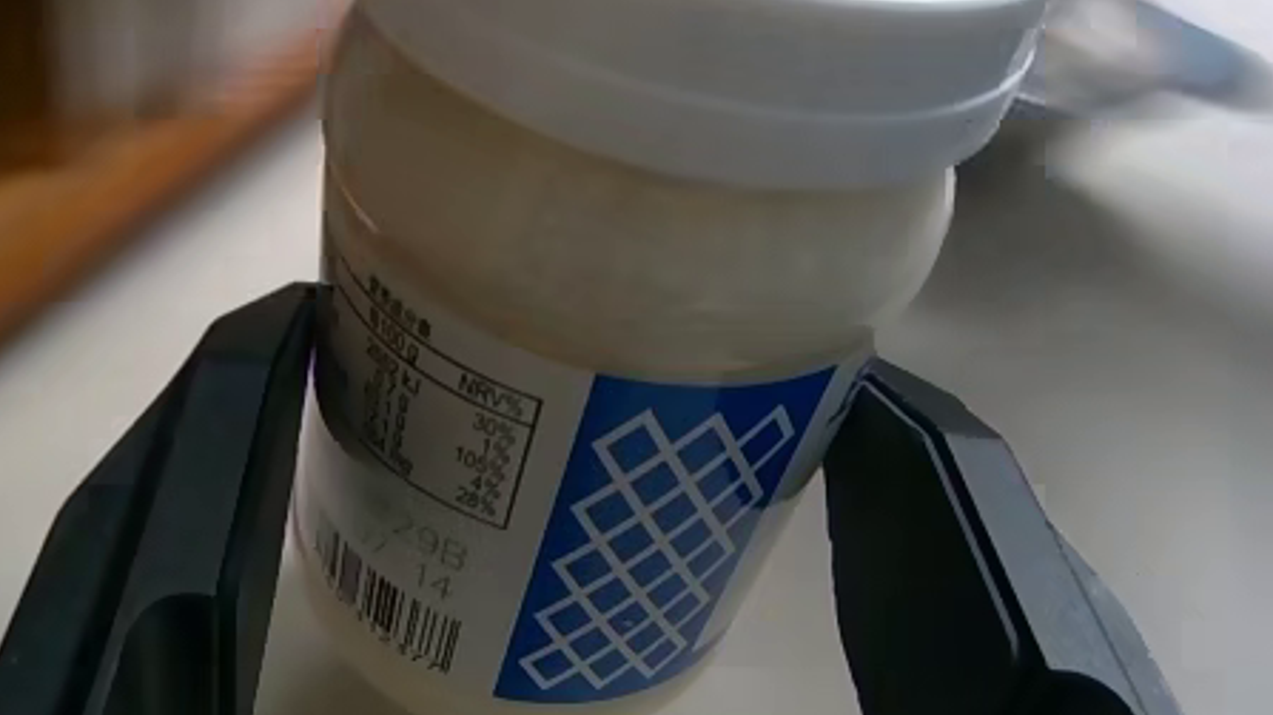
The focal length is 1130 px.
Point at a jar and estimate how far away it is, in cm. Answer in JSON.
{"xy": [699, 1], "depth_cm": 6.4}
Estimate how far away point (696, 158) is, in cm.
7.0
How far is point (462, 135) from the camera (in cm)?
7.7
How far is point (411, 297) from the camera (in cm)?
8.6
